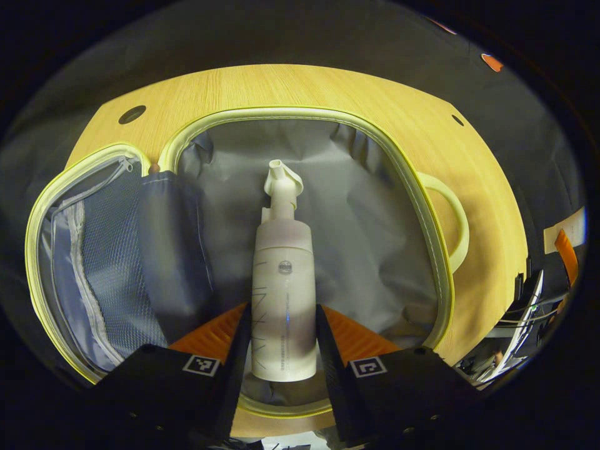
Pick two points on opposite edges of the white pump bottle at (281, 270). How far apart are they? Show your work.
Actual size ≈ 4.5 cm
Opposite edges: (253, 270), (314, 270)
Size in pixels = 314 - 253 = 61 px
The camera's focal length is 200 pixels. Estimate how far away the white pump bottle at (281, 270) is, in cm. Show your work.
Distance from the camera = focal length * actual size / size in pixels = 200 * 4.5 / 61 = 14.8 cm
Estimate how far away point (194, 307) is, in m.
0.120
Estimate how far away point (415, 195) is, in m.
0.162
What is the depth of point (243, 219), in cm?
19.4
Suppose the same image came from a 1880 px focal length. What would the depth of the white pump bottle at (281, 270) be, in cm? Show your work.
Distance from the camera = focal length * actual size / size in pixels = 1880 * 4.5 / 61 = 138.7 cm
